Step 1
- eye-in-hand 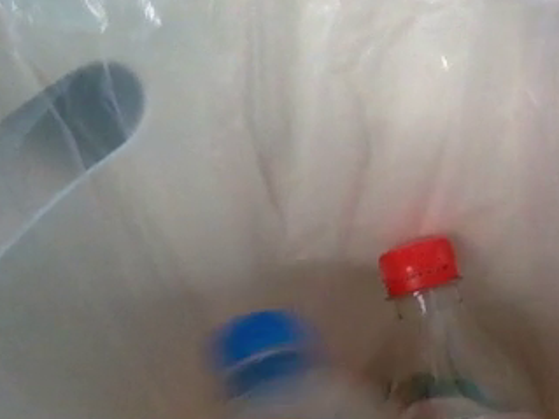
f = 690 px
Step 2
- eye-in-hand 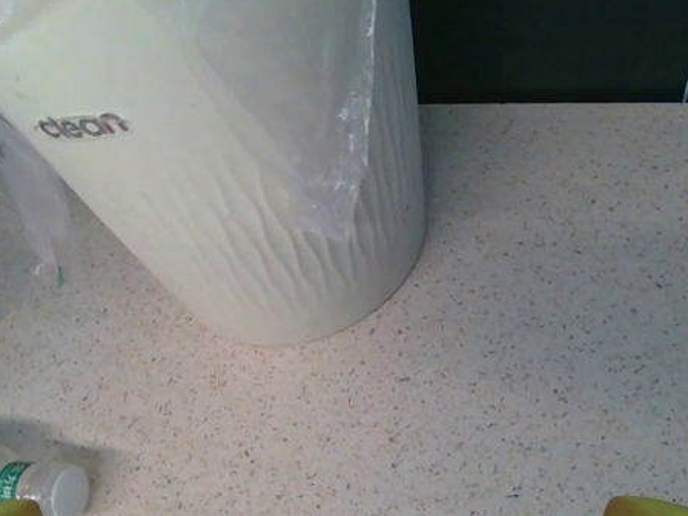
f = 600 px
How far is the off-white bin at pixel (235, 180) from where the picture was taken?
0.295 m
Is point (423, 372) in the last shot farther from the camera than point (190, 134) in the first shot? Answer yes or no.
yes
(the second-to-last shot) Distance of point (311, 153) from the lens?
0.231 m
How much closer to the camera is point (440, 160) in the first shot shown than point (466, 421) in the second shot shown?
0.157 m
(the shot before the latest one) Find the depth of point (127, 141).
0.209 m
